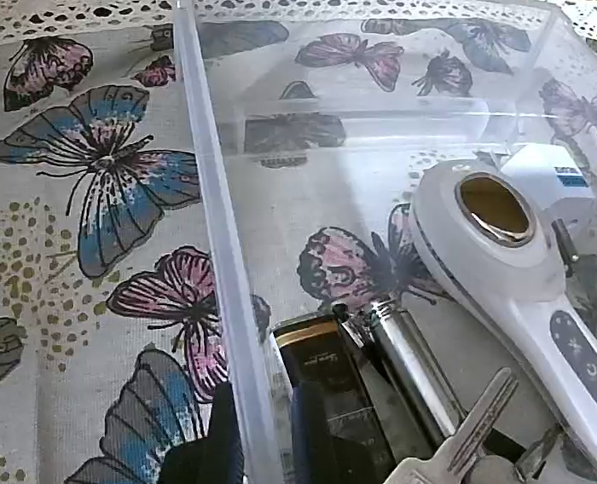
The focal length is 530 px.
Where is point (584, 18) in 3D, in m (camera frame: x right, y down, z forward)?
(0.218, -0.171, 0.330)

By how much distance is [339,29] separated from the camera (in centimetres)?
18.5

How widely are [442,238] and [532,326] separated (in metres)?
0.042

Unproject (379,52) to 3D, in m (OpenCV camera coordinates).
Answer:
(0.032, -0.076, 0.198)

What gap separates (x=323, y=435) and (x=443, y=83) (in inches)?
6.81

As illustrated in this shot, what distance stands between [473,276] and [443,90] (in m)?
0.101

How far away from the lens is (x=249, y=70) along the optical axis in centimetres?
19.3

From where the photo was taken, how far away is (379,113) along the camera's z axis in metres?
0.231

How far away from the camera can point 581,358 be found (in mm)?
156

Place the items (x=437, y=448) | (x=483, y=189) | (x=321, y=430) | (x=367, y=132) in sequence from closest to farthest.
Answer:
(x=321, y=430) < (x=437, y=448) < (x=483, y=189) < (x=367, y=132)

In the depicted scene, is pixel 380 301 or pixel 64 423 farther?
pixel 380 301

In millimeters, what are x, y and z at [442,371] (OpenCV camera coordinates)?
(45, 39, 155)

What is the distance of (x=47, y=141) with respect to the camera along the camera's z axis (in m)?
0.206

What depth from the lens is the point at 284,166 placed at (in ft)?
0.706

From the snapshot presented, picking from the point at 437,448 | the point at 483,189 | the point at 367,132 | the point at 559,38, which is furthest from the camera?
the point at 367,132

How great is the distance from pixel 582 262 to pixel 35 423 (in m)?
0.218

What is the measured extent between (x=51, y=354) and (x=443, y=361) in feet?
0.431

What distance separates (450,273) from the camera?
0.163 m

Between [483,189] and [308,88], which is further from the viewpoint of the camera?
[308,88]

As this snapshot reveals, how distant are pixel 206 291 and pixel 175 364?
28 mm

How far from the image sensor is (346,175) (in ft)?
0.710

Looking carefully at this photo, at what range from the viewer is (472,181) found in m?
0.172

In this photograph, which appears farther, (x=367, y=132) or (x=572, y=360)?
(x=367, y=132)
